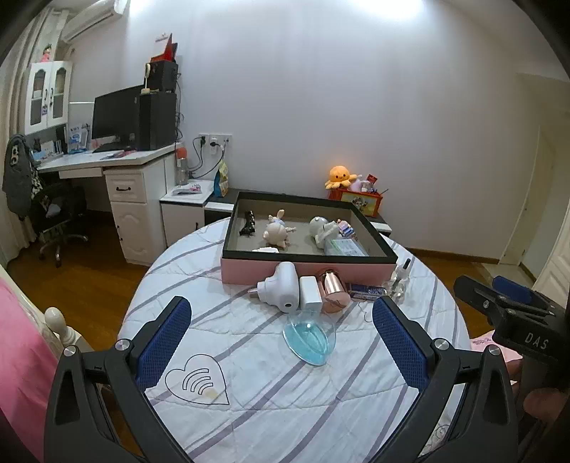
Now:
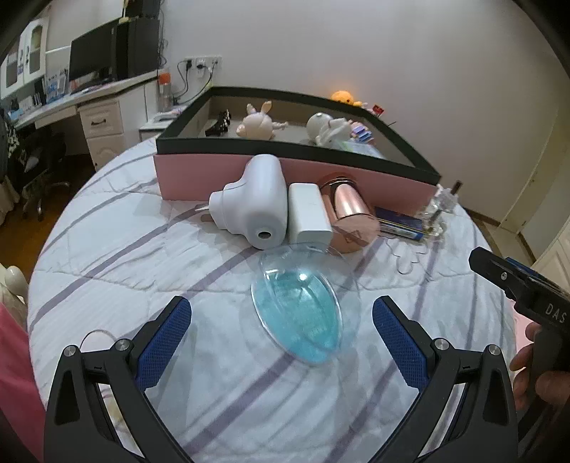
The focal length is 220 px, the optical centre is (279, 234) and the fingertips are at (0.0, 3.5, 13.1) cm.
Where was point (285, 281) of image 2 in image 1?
[299, 327]
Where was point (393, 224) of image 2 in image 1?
[363, 293]
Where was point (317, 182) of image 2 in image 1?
[315, 274]
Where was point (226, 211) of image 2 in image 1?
[267, 293]
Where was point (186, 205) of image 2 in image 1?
[239, 287]
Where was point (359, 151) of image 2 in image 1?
[343, 247]
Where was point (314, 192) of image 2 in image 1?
[313, 281]
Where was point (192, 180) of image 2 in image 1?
[244, 274]
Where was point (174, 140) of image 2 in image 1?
[234, 251]
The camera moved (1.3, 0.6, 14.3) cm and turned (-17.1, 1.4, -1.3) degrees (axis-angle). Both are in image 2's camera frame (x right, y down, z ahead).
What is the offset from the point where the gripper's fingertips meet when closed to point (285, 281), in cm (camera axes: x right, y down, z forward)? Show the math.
Match in image 1: (299, 327)
Lens distortion: too large to triangulate
Estimated depth ≈ 14.1 cm
Right of the camera = (x - centre x) * depth / focal length = (285 - 279) * 14.1 / 220 = 0.4 cm
Down from the camera = (y - centre y) * depth / focal length = (281 - 234) * 14.1 / 220 = 3.0 cm
From the fingertips = (right, down, depth) - fingertips = (0.4, 3.0, 14.1) - (0.0, 3.5, 13.1) = (0.4, -0.5, 1.0) cm
Would the fingertips close on that exact spot? maybe
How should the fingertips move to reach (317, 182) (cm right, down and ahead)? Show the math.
Match in image 1: (315, 274)
Lens distortion: small
Without the rotation = (315, 274) rotated by (17.1, -1.4, 1.3) degrees = (309, 209)
Disparity in y = 209 - 182 = 27 px
Pixels from centre = 209 - 234 = -25 px
Depth = (focal length * move down - pixels from centre * move ahead) / disparity = (220 * 0.6 - (-25) * 14.3) / 27 = (132 - (-357.5)) / 27 = 489.5 / 27 = 18.1 cm
Right of the camera = (x - centre x) * depth / focal length = (317 - 279) * 18.1 / 220 = 3.1 cm
Down from the camera = (y - centre y) * depth / focal length = (182 - 234) * 18.1 / 220 = -4.3 cm
From the fingertips = (right, down, depth) - fingertips = (3.1, -4.3, 18.1) - (0.0, 3.5, 13.1) = (3.1, -7.8, 5.0) cm
Would the fingertips close on that exact spot? no
